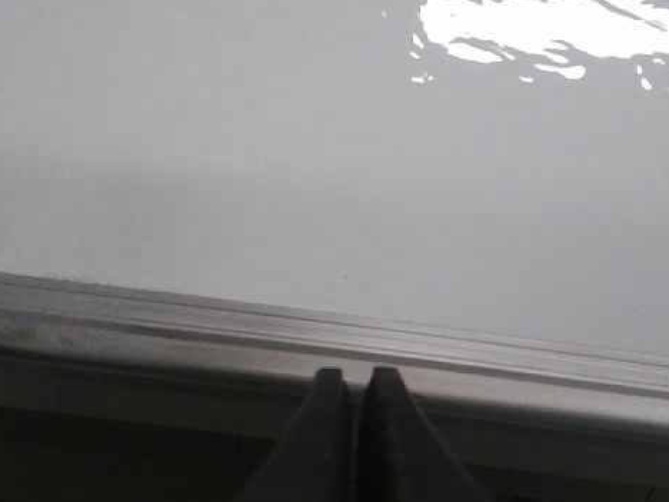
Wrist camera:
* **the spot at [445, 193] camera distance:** 20.6 centimeters
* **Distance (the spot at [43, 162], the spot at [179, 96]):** 4.2 centimeters
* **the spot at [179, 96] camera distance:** 21.1 centimeters
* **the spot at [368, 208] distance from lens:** 20.0 centimeters
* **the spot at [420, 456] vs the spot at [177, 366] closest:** The spot at [420, 456]
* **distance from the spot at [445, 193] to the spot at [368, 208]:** 2.4 centimeters
